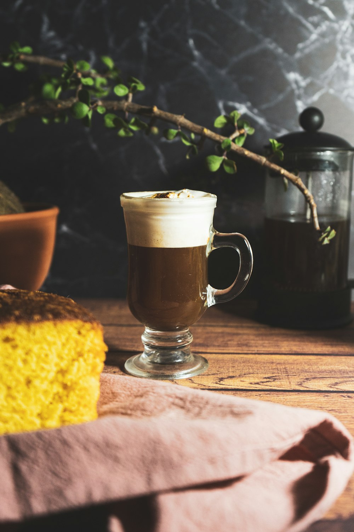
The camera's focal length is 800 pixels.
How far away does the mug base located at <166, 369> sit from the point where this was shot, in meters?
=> It's 0.635 m away.
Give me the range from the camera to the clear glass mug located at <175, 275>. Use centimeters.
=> Depth: 62.8 cm.
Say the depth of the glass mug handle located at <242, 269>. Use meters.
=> I'd say 0.664 m.
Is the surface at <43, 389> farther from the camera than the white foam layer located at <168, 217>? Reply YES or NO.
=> NO
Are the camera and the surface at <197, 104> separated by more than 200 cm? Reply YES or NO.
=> NO
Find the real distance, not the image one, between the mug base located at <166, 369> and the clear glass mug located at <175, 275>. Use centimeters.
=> It's about 7.4 cm.
